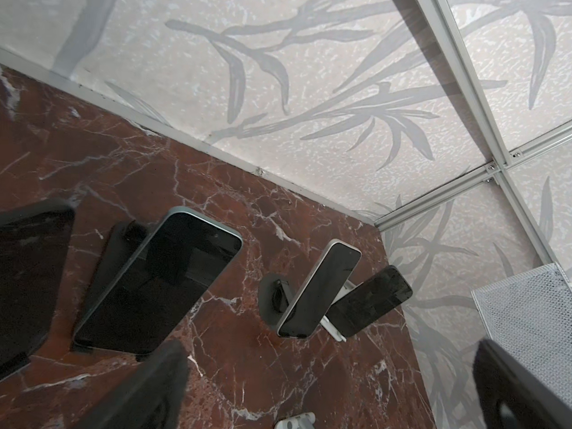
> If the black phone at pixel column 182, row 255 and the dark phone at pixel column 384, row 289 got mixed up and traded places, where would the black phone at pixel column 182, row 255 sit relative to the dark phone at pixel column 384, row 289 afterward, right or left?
right
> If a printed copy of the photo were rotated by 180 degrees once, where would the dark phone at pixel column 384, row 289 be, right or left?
left
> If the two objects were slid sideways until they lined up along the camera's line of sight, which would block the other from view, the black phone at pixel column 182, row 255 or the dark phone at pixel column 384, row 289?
the black phone
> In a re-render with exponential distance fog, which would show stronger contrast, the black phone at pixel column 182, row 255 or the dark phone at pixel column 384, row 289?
the black phone
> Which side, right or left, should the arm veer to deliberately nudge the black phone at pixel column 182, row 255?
left
